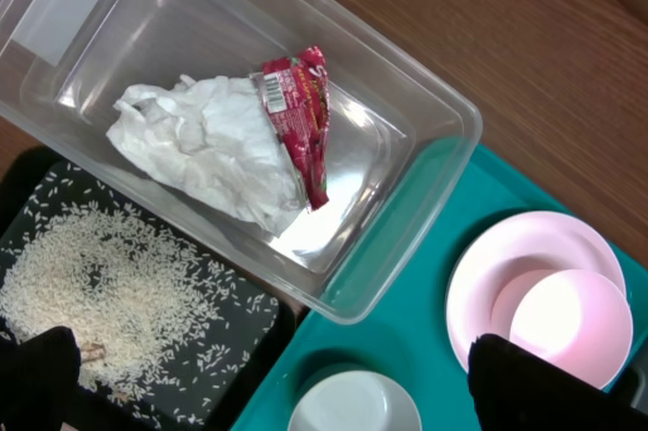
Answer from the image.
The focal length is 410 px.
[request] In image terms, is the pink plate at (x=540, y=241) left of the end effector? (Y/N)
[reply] N.
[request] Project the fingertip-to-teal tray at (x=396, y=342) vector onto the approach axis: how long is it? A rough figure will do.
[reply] Approx. 9 in.
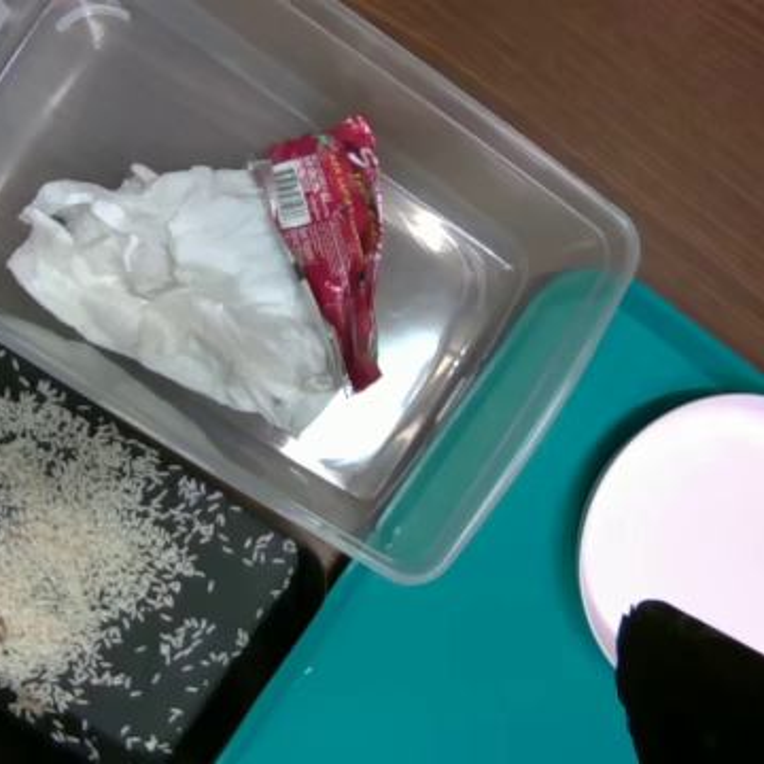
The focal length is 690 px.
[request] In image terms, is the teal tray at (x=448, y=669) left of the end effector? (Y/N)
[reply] N.
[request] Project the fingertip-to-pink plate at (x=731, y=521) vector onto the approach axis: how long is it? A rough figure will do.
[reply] Approx. 10 in.
